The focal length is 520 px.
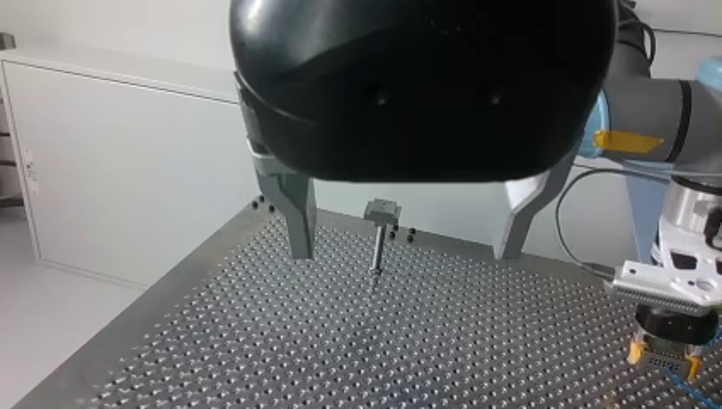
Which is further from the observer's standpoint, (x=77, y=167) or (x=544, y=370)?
(x=77, y=167)

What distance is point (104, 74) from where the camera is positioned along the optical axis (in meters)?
1.432

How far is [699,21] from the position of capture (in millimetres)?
1237

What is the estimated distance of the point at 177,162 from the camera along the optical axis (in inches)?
58.63

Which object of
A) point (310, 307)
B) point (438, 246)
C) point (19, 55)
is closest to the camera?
point (310, 307)

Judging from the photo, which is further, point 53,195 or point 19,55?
point 53,195

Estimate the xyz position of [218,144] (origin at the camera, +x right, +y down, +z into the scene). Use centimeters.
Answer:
(-40.8, -21.1, 142.7)

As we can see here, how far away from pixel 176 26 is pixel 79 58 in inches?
11.57

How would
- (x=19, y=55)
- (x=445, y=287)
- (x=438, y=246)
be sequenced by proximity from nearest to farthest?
(x=445, y=287) < (x=438, y=246) < (x=19, y=55)

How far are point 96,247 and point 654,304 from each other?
5.604ft

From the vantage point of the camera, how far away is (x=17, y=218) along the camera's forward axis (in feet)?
6.759

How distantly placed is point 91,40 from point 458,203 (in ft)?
4.168

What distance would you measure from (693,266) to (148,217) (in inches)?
59.18

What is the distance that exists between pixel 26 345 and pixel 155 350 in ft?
3.954

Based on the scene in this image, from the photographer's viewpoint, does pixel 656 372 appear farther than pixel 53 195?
No

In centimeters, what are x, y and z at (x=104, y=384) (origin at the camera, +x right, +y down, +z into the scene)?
(-25.1, 15.7, 49.8)

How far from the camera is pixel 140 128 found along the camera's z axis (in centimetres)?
147.1

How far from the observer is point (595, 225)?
4.741 ft

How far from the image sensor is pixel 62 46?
1.630 metres

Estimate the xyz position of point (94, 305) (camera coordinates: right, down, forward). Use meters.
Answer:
(-0.866, 0.271, 1.652)

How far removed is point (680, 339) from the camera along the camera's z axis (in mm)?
526

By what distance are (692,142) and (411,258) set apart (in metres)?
0.423

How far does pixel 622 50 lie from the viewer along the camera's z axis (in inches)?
19.13
